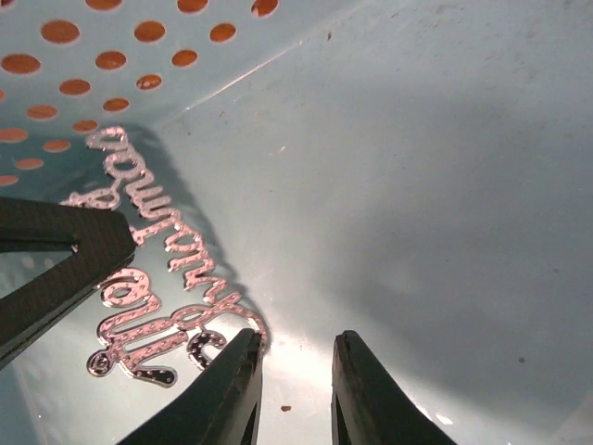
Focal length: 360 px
(1) Distance of the point at 109,107 from the lens?
A. 5 inches B. 19 inches C. 10 inches
Solution: A. 5 inches
(2) How much distance separates the camera from the point at 338,187?
A. 2 inches B. 5 inches C. 11 inches D. 1 inch
Solution: B. 5 inches
(3) How far is the point at 69,259 from where the picture was taken?
A. 4 inches B. 2 inches C. 1 inch
Solution: A. 4 inches
(4) Is the point at 528,159 more distant from the camera than 9 inches?
A. Yes B. No
Solution: B. No
(5) Given 3.3 inches, is the point at 126,114 nearer the camera than that?
A. No B. Yes
Solution: A. No
(6) Compute the depth of the point at 294,217 in camera coordinates.
A. 8 inches B. 3 inches C. 5 inches D. 11 inches
Solution: C. 5 inches
(7) From this vantage point, how far off is the point at 16,245?
A. 4 inches B. 6 inches
Solution: A. 4 inches
